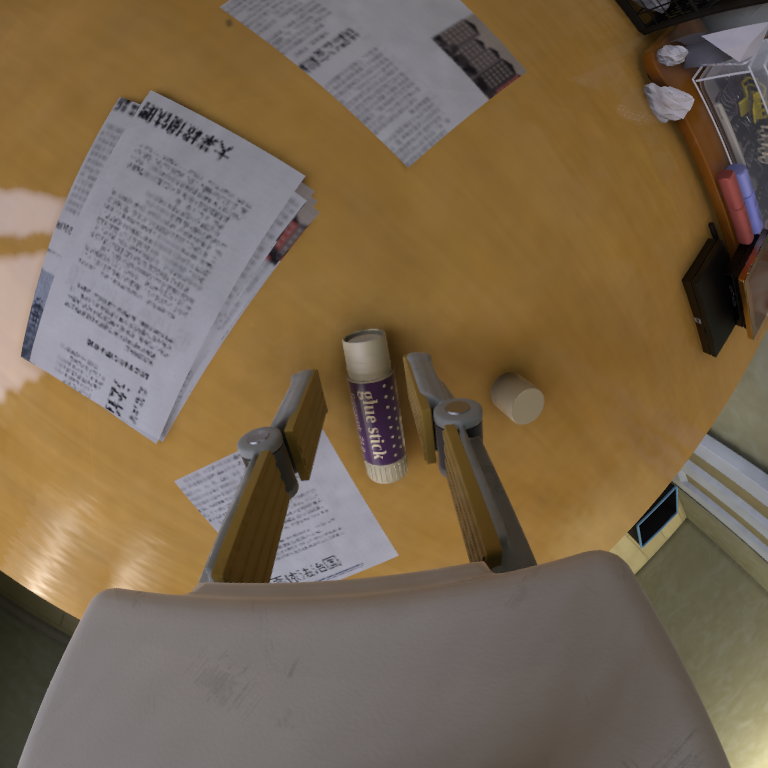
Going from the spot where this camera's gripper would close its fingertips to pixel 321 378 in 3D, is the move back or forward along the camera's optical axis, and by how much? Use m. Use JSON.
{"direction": "forward", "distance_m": 0.035}

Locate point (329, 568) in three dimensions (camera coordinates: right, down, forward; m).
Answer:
(-0.042, 0.142, 0.264)

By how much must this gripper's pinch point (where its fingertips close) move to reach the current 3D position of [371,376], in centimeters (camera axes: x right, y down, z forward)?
(0.3, -1.1, 1.5)

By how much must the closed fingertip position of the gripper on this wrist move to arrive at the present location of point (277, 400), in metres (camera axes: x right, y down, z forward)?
(-0.050, 0.002, 0.033)

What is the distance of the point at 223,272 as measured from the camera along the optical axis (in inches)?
6.72

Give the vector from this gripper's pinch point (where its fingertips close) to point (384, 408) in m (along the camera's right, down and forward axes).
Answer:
(0.010, 0.005, 0.022)

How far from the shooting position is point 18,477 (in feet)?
0.582

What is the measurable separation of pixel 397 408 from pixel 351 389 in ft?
0.089

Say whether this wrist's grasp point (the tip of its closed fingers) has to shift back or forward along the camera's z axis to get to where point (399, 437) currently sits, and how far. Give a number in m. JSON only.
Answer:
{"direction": "forward", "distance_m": 0.035}

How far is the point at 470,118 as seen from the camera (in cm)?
16.8

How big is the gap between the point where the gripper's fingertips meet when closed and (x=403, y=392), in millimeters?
54

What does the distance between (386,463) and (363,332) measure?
0.240 ft

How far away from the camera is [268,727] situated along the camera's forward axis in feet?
0.098

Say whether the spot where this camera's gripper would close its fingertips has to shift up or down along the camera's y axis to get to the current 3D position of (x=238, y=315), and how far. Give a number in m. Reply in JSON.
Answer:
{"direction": "up", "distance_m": 0.043}

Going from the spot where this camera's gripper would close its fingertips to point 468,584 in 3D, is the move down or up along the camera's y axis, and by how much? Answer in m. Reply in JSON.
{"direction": "down", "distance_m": 0.021}

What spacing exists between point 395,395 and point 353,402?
0.074 ft

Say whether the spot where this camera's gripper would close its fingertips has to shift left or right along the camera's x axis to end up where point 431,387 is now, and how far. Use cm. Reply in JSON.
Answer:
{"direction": "right", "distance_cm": 2.8}

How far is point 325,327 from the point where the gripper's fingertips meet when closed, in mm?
49

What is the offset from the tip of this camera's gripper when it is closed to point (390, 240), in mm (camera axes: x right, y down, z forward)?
(13, -82, 14)

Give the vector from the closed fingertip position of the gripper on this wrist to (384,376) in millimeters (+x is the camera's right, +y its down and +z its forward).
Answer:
(10, -11, 18)
